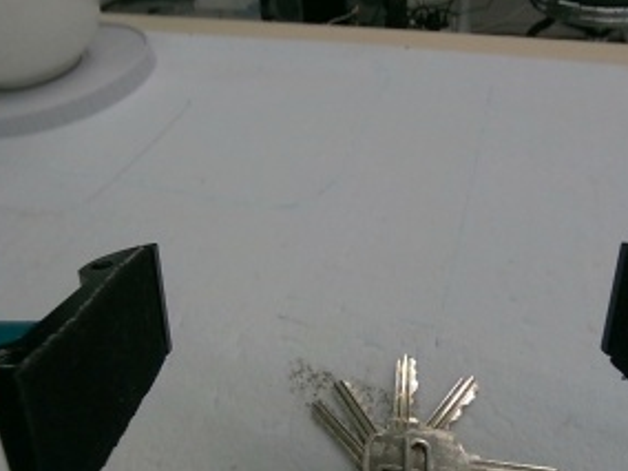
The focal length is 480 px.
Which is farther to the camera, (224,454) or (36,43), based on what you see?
(36,43)

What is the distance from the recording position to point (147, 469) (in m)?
0.167

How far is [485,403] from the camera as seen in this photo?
170 mm

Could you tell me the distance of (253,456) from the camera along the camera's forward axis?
166 mm

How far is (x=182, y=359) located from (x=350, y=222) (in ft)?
0.340

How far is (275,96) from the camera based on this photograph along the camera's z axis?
0.342 m

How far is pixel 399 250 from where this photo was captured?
8.97 inches

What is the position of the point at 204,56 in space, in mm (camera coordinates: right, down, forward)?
(-90, -148, 404)

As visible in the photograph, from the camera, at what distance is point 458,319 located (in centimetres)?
19.7

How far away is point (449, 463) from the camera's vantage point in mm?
151

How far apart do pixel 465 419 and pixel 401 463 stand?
0.103 ft

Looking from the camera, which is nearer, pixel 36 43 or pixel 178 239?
pixel 178 239

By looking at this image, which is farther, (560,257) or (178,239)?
(178,239)

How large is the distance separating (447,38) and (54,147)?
299mm

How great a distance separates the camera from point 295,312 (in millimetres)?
208

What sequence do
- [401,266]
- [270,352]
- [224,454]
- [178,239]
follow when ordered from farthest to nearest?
1. [178,239]
2. [401,266]
3. [270,352]
4. [224,454]

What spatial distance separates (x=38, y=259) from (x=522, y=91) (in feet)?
0.998

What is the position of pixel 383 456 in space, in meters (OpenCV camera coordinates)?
(0.023, 0.072, 0.154)

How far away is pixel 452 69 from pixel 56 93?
11.19 inches

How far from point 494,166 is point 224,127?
0.562ft

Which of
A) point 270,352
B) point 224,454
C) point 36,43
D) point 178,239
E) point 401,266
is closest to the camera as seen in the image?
point 224,454

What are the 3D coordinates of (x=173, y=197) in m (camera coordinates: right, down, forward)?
(-0.078, -0.021, 0.273)

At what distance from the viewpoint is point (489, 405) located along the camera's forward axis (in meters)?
0.169
